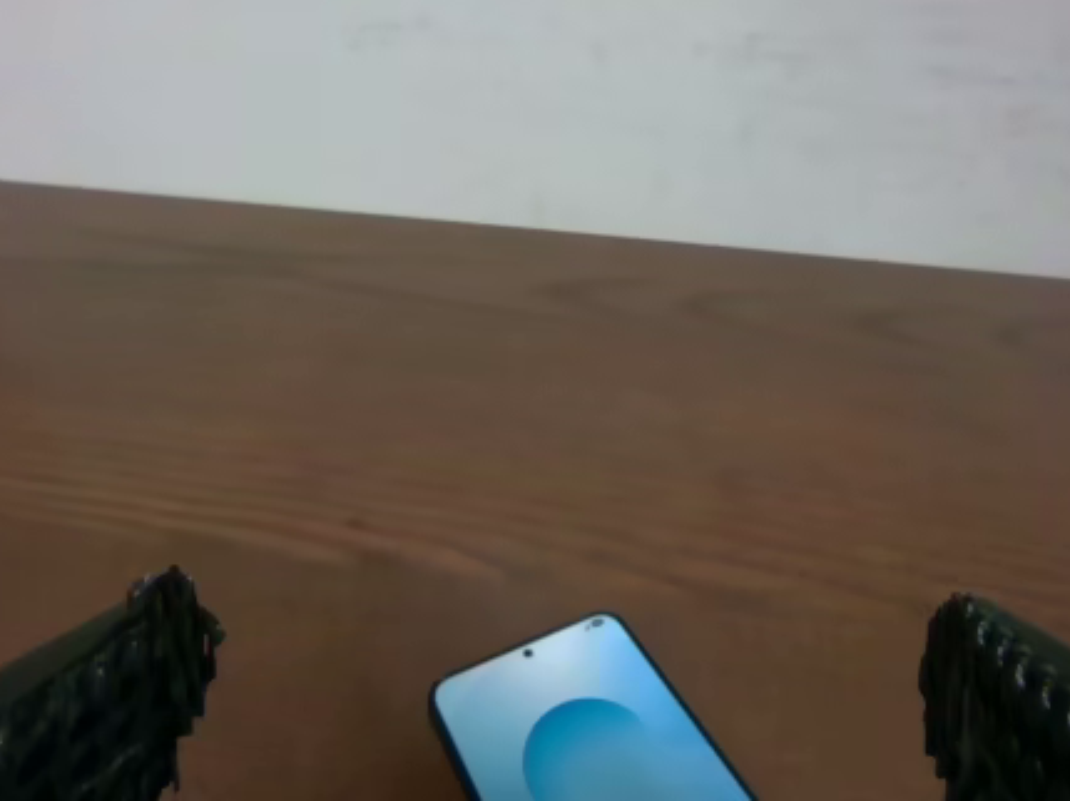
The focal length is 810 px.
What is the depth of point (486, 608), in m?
0.308
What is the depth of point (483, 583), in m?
0.319
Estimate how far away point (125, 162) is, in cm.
61.2
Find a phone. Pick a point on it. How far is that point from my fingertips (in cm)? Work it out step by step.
Where the fingertips would meet: at (558, 640), depth ≈ 9.5 cm
Phone: at (563, 717), depth ≈ 26.1 cm
Ahead = object depth - fingertip depth = 26.1 - 9.5 = 16.6 cm
Right of the fingertips ≈ 0.0 cm
Down from the fingertips ≈ 8.4 cm
Total distance = √(ahead² + right² + down²) = √(16.6² + 0.0² + 8.4²) = 18.6 cm
